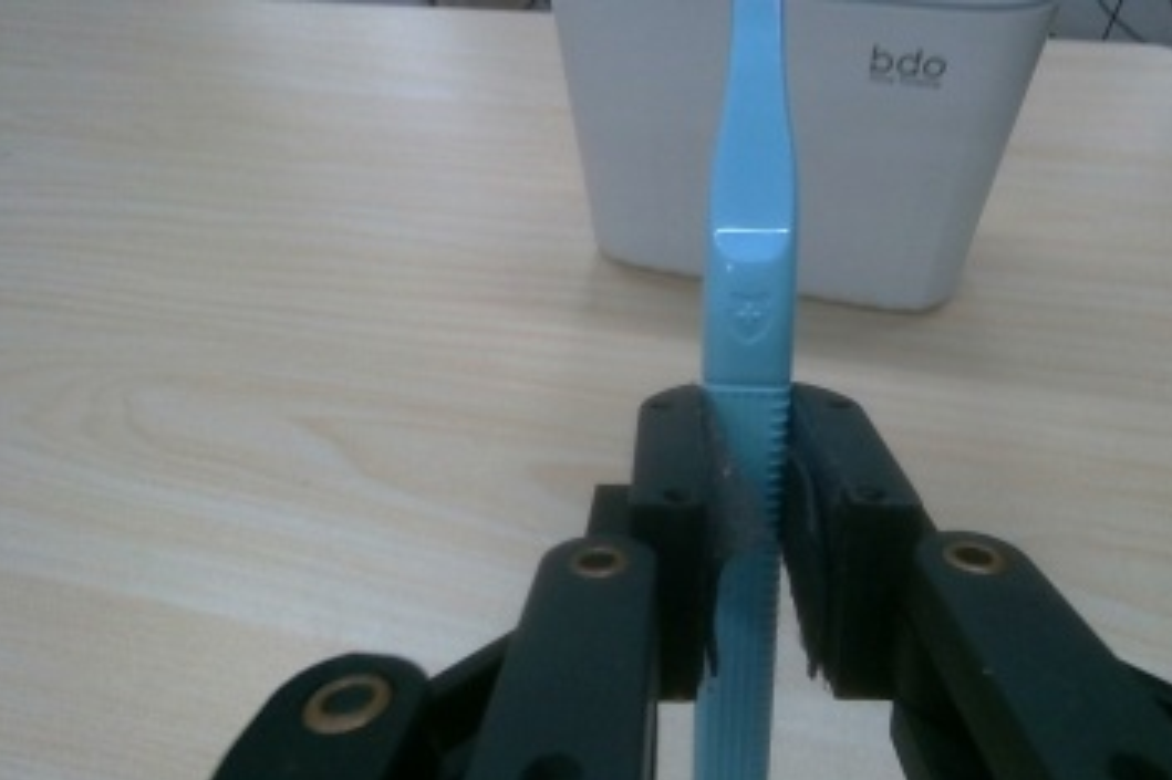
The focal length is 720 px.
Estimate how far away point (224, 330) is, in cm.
28.0
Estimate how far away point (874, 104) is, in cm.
20.8
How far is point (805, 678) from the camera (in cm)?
18.5
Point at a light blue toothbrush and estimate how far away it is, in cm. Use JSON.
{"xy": [748, 290], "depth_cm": 9.2}
